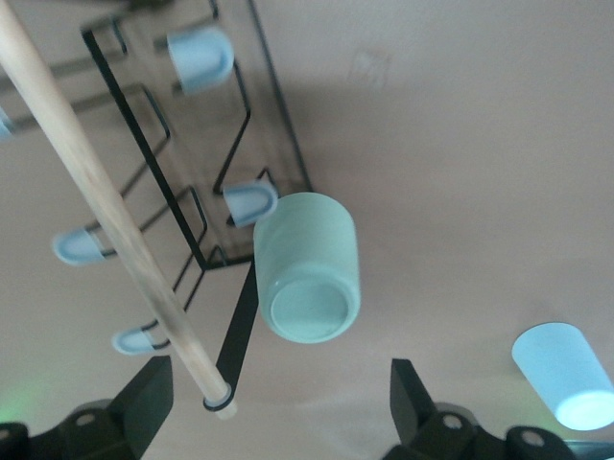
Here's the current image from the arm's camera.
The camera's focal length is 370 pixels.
For this image, determine the depth of the surface at x=427, y=193.
A: 33.7 centimeters
B: 16.2 centimeters
Answer: A
I'd like to know which is nearer the camera: the mint green cup at x=307, y=281 or the light blue cup at x=565, y=381.
A: the light blue cup
B: the mint green cup
Answer: B
Estimate, in the real 3D scene, the distance from the surface at x=427, y=193 to the light blue cup at x=565, y=381.
A: 22.6 centimeters
B: 43.4 centimeters
Answer: A
From where this photo was taken, how far away is the surface at x=578, y=378?
A: 34.7 centimeters
B: 49.0 centimeters
C: 17.4 centimeters
D: 24.6 centimeters
Answer: A
Please tell me the depth of the surface at x=302, y=203 as seen from the camera.
A: 54.7 centimeters
B: 118.2 centimeters
C: 25.3 centimeters
Answer: C
How far is the surface at x=486, y=151 to the mint green cup at x=307, y=281?
A: 21.1 centimeters
B: 6.8 centimeters
C: 37.0 centimeters
D: 12.0 centimeters
Answer: A
Please tell me the depth of the surface at x=486, y=151 as seen from the camera.
A: 16.9 centimeters
B: 31.6 centimeters
Answer: B
dist the surface at x=67, y=259 to the surface at x=330, y=15?
A: 131.8 centimeters
B: 24.2 centimeters
C: 74.9 centimeters
D: 42.6 centimeters
Answer: B
